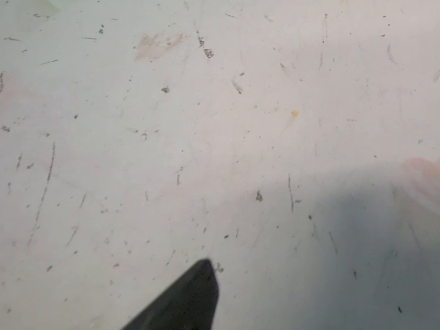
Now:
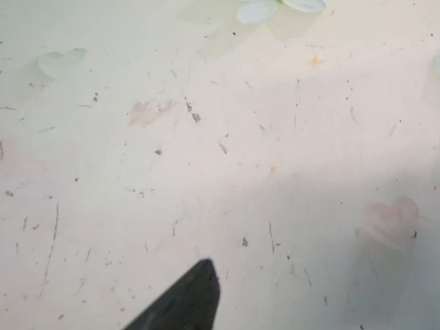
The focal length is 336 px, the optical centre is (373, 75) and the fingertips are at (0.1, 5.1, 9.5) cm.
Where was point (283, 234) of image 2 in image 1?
[305, 189]
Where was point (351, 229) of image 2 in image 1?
[387, 188]
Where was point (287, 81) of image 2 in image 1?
[313, 16]
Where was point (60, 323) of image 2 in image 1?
[49, 276]
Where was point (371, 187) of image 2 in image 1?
[412, 139]
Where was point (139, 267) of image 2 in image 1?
[138, 217]
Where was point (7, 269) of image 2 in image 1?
out of view
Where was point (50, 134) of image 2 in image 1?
[52, 67]
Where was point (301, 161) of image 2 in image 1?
[327, 106]
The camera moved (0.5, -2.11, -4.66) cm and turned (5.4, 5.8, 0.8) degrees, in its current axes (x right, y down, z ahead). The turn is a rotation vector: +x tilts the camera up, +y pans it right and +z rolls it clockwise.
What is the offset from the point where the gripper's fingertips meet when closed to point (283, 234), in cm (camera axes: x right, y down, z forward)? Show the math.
Same point in image 1: (305, 189)
Lens distortion: small
Without the rotation = (305, 189) rotated by (-5.4, -5.8, -0.8) degrees = (267, 231)
Disparity in x = 267 - 283 = -16 px
Pixels from centre = 267 - 373 = -106 px
Depth = (focal length * move right - pixels from centre * move ahead) / disparity = (336 * 0.5 - (-106) * (-4.66)) / (-16) = (168 - 493.96) / (-16) = -325.96 / (-16) = 20.4 cm
Right of the camera ~ -5.4 cm
Down from the camera ~ 9.0 cm
Offset = (right, down, depth) - fingertips = (-5.4, 9.0, 20.4) - (0.1, 5.1, 9.5) = (-5.5, 3.9, 10.9) cm
Is that point where the fingertips would close? no
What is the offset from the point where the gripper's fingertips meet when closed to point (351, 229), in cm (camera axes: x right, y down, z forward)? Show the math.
Same point in image 1: (387, 188)
Lens distortion: small
Without the rotation = (387, 188) rotated by (-5.4, -5.8, -0.8) degrees = (355, 225)
Disparity in x = 355 - 351 = 4 px, too small to triangulate
Depth ~ 20.8 cm
Right of the camera ~ -1.3 cm
Down from the camera ~ 8.9 cm
Offset = (right, down, depth) - fingertips = (-1.3, 8.9, 20.8) - (0.1, 5.1, 9.5) = (-1.4, 3.8, 11.3) cm
Is that point where the fingertips would close? no
